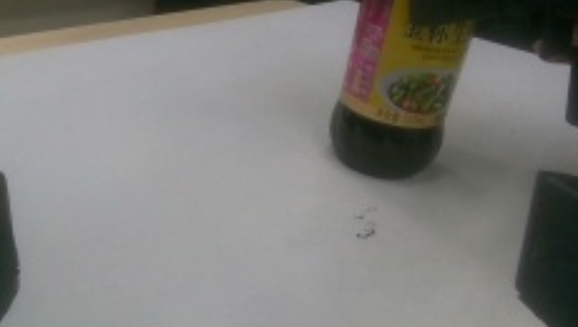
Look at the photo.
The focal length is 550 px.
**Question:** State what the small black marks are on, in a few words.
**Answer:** On the white surface

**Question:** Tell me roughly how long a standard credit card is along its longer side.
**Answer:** A standard credit card is about 8.6 centimetres long.

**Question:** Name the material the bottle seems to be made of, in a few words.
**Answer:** Glass, or possibly clear plastic

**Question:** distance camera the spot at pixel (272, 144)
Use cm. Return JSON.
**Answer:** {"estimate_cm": 34.4}

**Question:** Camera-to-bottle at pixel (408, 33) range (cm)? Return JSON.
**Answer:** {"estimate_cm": 28.3}

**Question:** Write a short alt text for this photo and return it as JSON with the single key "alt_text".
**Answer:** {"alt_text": "A dark sauce bottle with a yellow and pink label standing on a white surface, with black gripper parts at the edges of the view."}

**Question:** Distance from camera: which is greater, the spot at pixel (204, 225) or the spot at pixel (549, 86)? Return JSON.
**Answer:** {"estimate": "spot at pixel (549, 86)"}

